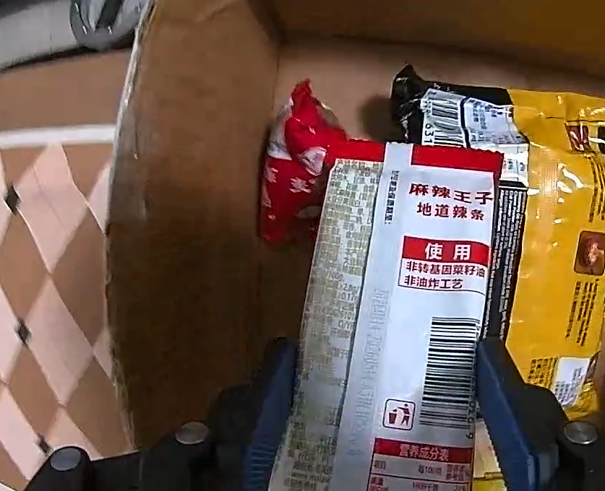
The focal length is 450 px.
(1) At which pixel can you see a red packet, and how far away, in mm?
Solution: (x=300, y=172), 160 mm
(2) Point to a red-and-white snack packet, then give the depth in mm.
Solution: (x=394, y=339), 116 mm
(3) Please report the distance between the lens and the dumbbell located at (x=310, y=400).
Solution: I don't see any dumbbell in this image.
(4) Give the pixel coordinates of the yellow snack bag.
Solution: (x=574, y=245)
